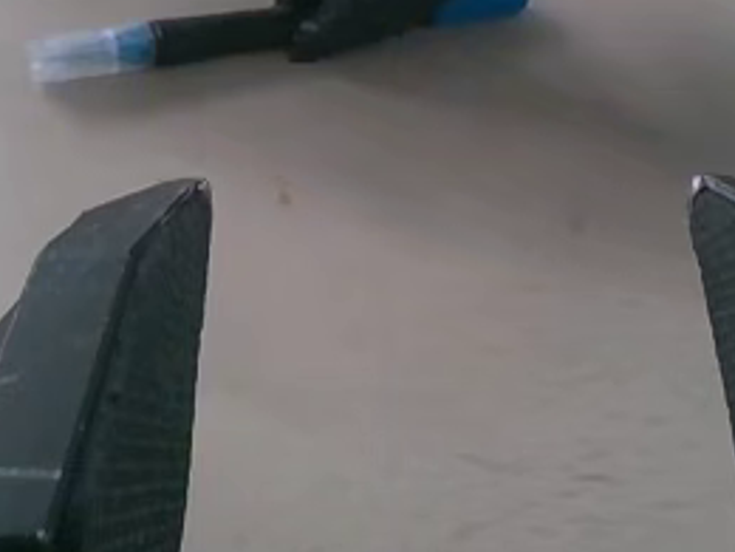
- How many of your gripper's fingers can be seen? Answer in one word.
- Two
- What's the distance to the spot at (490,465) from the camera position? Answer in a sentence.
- Along the camera's viewing axis, the spot at (490,465) is 21.3 cm out.
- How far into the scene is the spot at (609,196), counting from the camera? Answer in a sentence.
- The estimated depth of the spot at (609,196) from the camera is 26.1 cm.
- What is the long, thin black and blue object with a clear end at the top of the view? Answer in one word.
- Pen
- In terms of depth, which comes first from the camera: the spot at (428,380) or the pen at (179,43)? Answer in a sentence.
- Of the spot at (428,380) and the pen at (179,43), the lower depth value goes to the spot at (428,380).
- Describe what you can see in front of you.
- My dark gripper fingers are open on the left and right, above a plain, pale greyish surface with a few faint marks. At the top of the view lies what looks like a black and blue pen with a clear end, with a bulky black part near its middle that is cut off by the top edge. There is nothing between my fingers.
